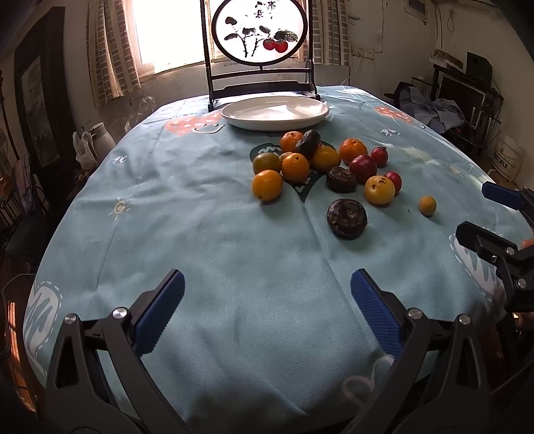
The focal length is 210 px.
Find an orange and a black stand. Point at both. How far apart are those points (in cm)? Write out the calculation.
Orange: at (267, 184), depth: about 22.9 cm
Black stand: at (306, 88), depth: about 61.1 cm
Gap across the image: about 42.1 cm
Depth gap = 61.1 - 22.9 = 38.2 cm
Distance = sqrt(gap across the image^2 + depth gap^2) = sqrt(42.1^2 + 38.2^2) = 56.8 cm
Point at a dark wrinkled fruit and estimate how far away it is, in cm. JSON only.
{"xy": [345, 214], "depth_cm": 19.5}
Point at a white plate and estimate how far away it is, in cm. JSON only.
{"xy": [264, 113], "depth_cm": 48.0}
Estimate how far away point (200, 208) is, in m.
0.240
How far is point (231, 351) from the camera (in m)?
0.119
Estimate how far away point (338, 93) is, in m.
0.657
